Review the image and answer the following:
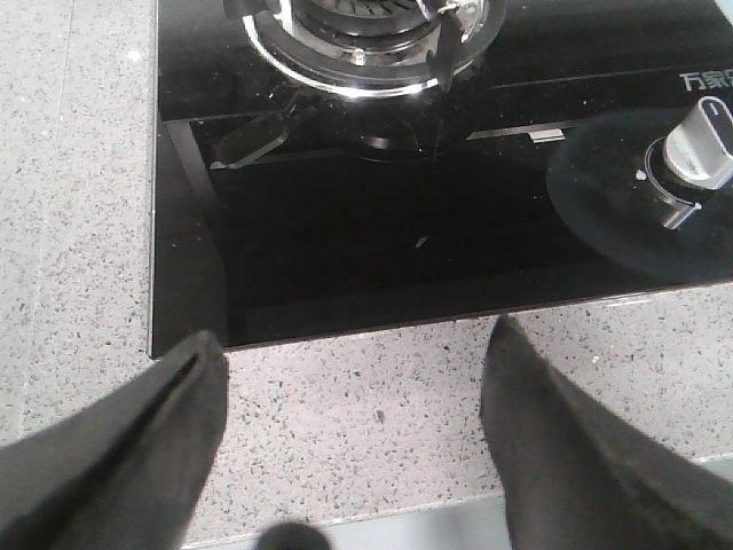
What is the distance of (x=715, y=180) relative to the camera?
31.5 centimetres

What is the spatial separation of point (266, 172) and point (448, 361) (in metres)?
0.154

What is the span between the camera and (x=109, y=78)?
1.226 feet

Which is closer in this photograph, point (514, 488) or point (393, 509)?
point (514, 488)

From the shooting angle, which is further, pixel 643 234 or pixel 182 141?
pixel 182 141

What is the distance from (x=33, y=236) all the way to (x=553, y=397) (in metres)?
0.315

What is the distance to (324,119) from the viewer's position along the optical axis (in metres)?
0.357

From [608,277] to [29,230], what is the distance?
0.323 meters

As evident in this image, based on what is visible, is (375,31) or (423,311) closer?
(423,311)

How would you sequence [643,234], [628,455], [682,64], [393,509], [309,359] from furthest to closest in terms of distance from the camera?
[682,64], [643,234], [309,359], [393,509], [628,455]

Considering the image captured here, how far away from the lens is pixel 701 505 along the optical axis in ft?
0.209

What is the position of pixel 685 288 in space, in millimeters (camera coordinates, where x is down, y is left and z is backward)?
(21, -173, -308)

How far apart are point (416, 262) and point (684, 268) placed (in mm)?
147

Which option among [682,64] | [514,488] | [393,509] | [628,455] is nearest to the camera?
[628,455]

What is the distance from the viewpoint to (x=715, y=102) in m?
0.310

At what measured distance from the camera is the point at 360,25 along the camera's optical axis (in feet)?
1.162

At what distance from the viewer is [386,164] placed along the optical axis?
342 mm

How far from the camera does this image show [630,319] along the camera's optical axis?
298 millimetres

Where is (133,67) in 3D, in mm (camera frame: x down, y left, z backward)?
(-122, 157, -379)

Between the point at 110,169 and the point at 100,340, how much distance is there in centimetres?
10.9

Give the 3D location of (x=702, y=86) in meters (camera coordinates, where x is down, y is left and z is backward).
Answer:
(-0.107, -0.219, -0.370)

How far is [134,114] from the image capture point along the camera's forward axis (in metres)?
0.360

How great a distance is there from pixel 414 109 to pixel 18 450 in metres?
0.323
